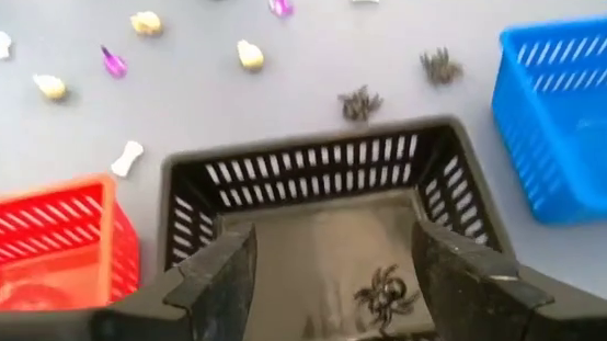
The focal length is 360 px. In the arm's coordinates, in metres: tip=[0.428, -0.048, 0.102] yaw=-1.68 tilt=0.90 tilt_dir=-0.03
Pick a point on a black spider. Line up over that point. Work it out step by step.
Black spider: pixel (386, 295)
Spot straight below the gripper: (336, 310)
Gap right in the image ≈ 0.027 m
Gap up in the image ≈ 0.007 m
Image right, in the arm's axes = (cos(yaw), sin(yaw)) = (cos(-1.68), sin(-1.68)) = (-0.109, -0.994)
Image up, in the arm's axes = (-sin(yaw), cos(yaw)) = (0.994, -0.109)
Move = gap right · image right + gap up · image up = 0.027 · (-0.109, -0.994) + 0.007 · (0.994, -0.109) = (0.004, -0.028) m
Target = tip + move = (0.428, -0.048) + (0.004, -0.028) = (0.432, -0.076) m
Length of the move = √(0.004² + (-0.028)²) = 0.028 m
Lined up to begin with (within 0.02 m)? 0.028 ≥ 0.02, so no
